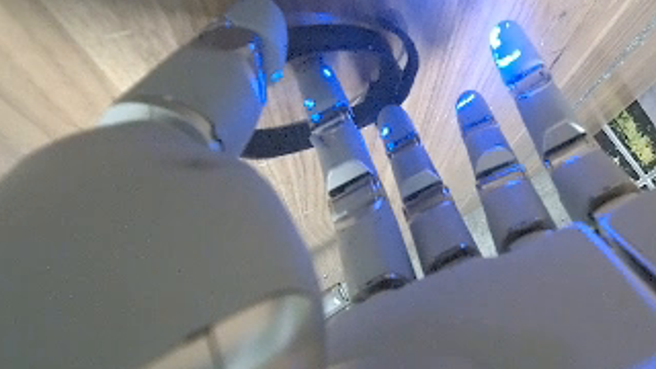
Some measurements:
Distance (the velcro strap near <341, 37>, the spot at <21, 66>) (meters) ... 0.08
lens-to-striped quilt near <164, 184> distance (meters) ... no striped quilt visible
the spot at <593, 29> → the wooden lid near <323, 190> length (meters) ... not visible
